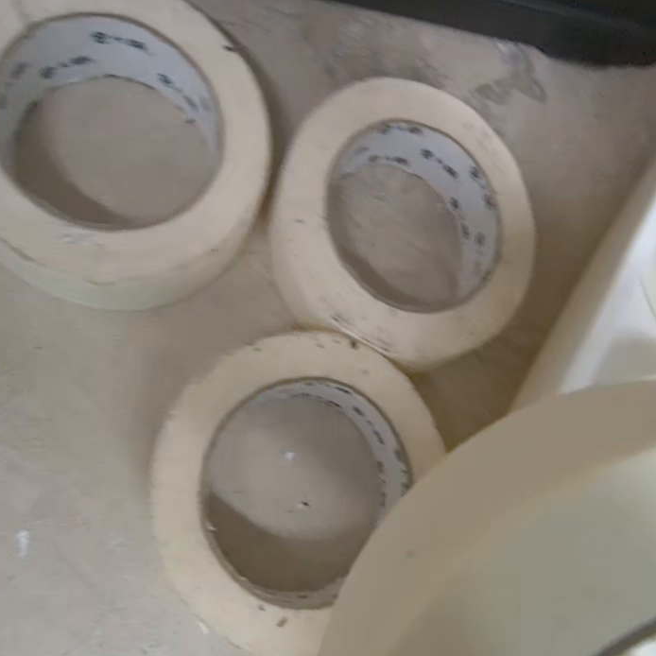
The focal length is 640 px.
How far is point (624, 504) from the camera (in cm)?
6.7
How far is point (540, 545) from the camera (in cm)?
6.6
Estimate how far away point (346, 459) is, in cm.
28.0
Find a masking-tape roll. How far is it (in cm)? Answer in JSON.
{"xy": [62, 27], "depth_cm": 23.6}
